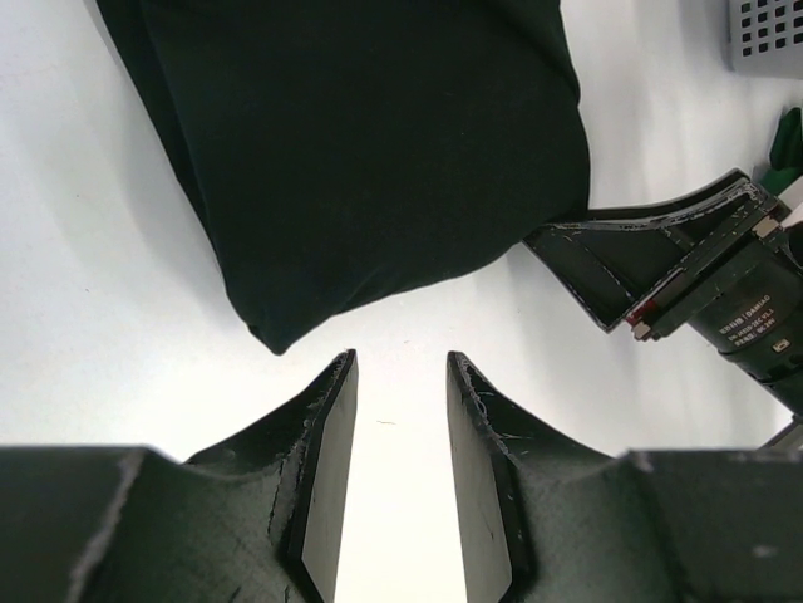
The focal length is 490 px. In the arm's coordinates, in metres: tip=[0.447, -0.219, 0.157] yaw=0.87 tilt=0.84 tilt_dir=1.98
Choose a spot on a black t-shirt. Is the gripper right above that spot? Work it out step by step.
Black t-shirt: at (364, 150)
Going straight down, the gripper lands at: (320, 319)
Error right in the image ≈ 0.023 m
Error up in the image ≈ 0.076 m
Image right, in the arm's axes = (cos(yaw), sin(yaw)) = (cos(0.87), sin(0.87)) = (0.645, 0.764)
Image up, in the arm's axes = (-sin(yaw), cos(yaw)) = (-0.764, 0.645)
Move = error right × image right + error up × image up = 0.023 × (0.645, 0.764) + 0.076 × (-0.764, 0.645) = (-0.043, 0.067) m
New position = tip + move = (0.447, -0.219) + (-0.043, 0.067) = (0.404, -0.152) m
Distance to move = √((-0.043)² + 0.067²) = 0.080 m
Lined up (within 0.02 m)? 0.080 ≥ 0.02, so no
